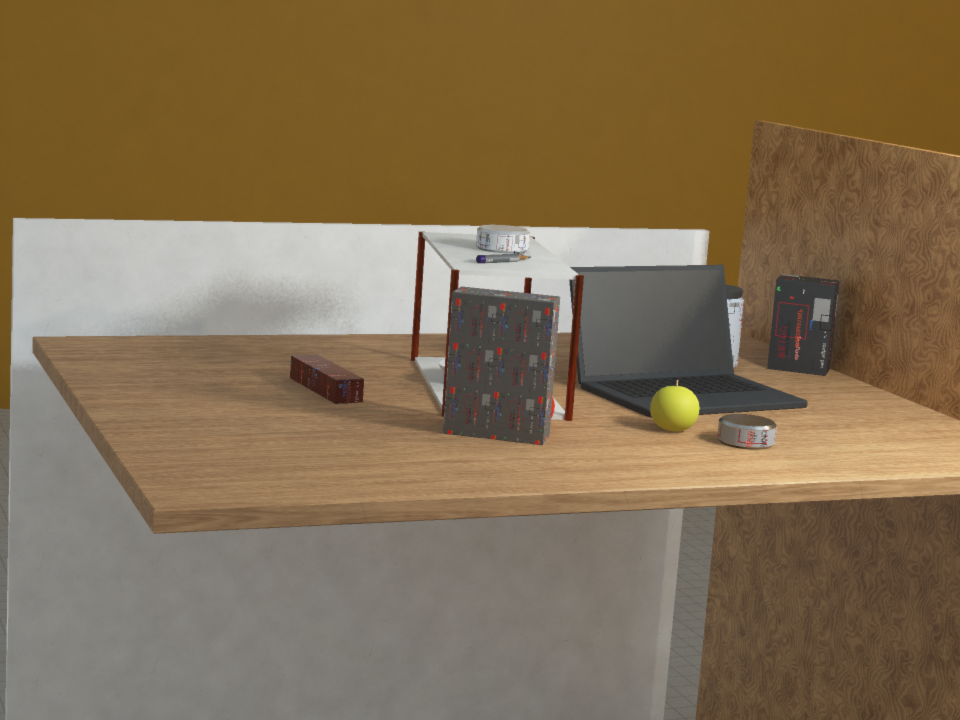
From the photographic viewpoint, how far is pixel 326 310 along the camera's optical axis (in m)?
3.438

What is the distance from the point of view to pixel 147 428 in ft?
8.209

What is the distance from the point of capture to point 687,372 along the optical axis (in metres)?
3.048

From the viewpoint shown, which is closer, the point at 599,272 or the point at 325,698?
the point at 599,272

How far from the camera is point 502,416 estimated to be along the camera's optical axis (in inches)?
100.94

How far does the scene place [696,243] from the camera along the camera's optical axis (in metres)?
3.702

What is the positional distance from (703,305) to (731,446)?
502mm

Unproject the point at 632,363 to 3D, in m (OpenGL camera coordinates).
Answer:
(0.255, -0.006, -2.996)

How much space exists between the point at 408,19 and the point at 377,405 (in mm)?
3579

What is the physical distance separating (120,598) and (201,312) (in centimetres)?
56.9

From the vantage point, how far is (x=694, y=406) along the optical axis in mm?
2673

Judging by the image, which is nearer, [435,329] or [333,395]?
[333,395]

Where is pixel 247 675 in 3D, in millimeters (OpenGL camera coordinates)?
(-459, -622, -3539)

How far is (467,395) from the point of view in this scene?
8.429ft

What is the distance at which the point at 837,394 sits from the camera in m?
3.042

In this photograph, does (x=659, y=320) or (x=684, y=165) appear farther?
(x=684, y=165)

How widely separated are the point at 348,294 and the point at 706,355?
752 mm
